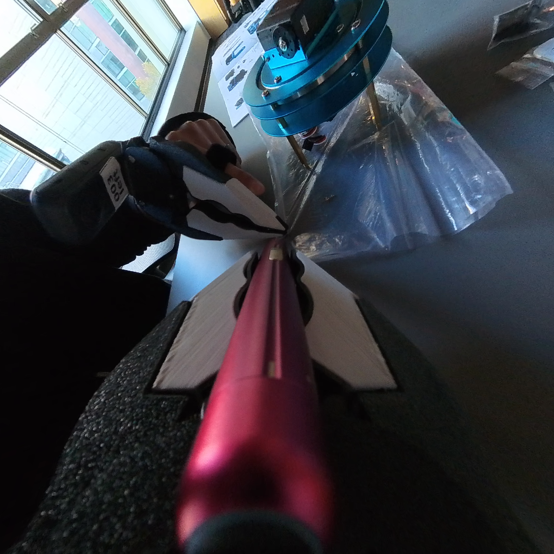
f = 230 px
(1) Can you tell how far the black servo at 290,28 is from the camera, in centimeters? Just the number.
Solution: 15.6
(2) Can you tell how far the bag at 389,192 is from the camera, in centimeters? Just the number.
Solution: 17.5
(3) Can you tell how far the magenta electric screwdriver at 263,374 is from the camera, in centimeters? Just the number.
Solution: 5.2
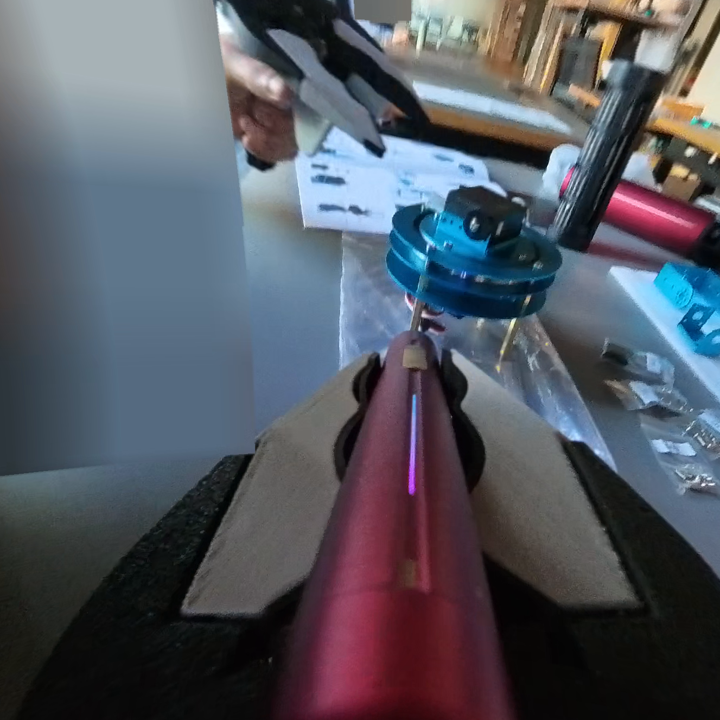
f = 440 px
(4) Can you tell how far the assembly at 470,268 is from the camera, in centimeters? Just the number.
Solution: 26.5
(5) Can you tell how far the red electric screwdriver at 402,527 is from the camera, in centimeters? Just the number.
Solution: 5.8
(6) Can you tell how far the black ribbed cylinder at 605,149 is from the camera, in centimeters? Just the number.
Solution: 45.7
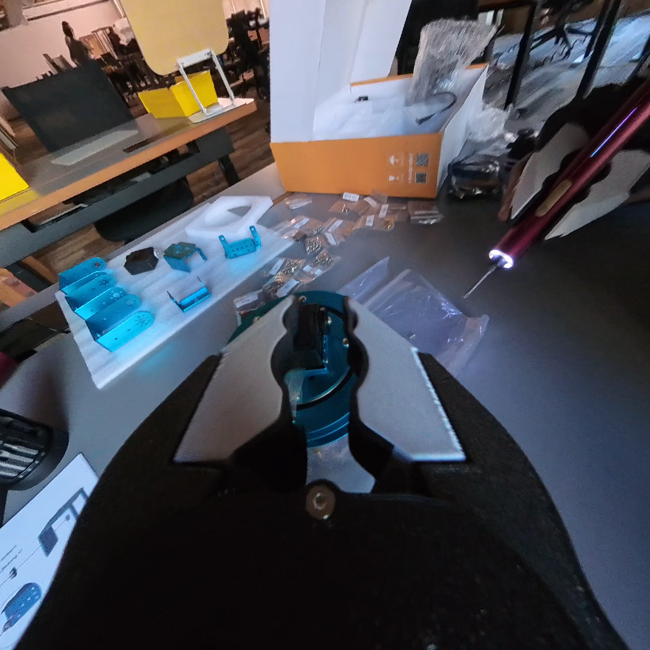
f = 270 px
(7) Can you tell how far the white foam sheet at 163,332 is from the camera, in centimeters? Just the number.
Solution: 34.5
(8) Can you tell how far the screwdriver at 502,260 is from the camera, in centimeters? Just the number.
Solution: 20.8
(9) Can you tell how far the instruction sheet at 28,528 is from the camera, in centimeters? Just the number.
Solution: 22.9
